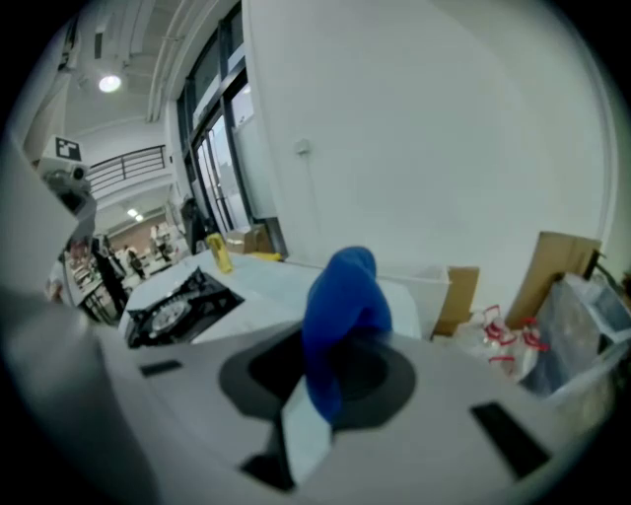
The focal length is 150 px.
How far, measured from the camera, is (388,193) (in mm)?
699

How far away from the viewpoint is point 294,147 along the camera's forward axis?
2.851 feet

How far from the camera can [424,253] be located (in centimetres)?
71.3

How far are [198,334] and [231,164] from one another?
2461mm

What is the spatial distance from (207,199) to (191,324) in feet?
11.904

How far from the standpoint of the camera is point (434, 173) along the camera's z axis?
1.769 feet

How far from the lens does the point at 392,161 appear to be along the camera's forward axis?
62.0cm

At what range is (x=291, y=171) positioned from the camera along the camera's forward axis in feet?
3.147

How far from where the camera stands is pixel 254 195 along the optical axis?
1846mm

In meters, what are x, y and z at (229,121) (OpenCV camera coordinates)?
(-1.245, -1.729, 1.474)

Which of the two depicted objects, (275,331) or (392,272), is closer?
(275,331)

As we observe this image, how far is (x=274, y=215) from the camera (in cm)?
179.2

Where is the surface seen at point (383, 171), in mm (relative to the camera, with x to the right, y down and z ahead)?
(318, -386, 666)

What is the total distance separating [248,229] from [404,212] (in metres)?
1.523

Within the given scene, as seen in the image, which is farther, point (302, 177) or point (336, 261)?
point (302, 177)

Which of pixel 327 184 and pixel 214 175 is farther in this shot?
pixel 214 175

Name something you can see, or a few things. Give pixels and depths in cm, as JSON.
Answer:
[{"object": "cloth", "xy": [339, 321], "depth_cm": 7.8}]

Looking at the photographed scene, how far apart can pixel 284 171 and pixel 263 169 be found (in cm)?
79.5
